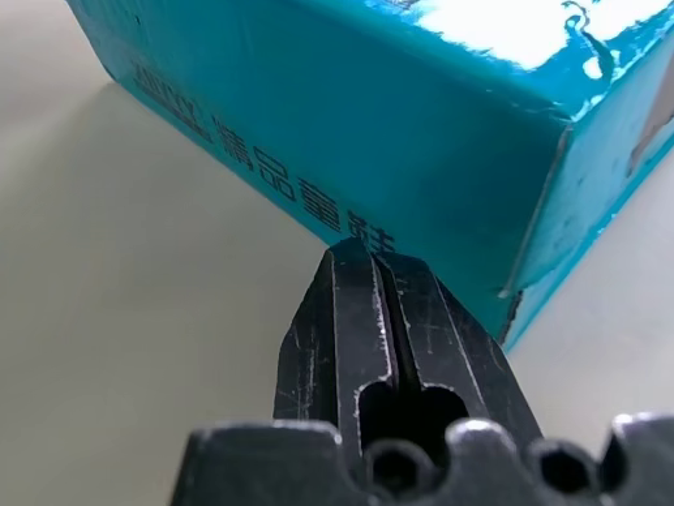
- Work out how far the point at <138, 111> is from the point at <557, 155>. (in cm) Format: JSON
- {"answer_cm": 18.4}
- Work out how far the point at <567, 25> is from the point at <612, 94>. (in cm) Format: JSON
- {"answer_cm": 1.3}
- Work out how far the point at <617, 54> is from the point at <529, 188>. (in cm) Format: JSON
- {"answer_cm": 2.3}
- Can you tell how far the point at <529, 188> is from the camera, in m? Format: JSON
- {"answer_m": 0.069}
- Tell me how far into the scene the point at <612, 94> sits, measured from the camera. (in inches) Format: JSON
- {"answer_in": 2.7}
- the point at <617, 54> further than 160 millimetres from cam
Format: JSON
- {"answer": false}
